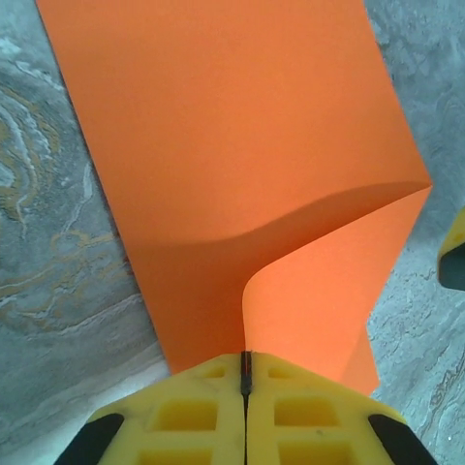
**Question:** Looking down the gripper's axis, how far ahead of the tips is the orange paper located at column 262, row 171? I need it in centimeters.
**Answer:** 5.4

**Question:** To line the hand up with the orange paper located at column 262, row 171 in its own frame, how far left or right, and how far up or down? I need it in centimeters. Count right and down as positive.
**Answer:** (0.5, -3.5)

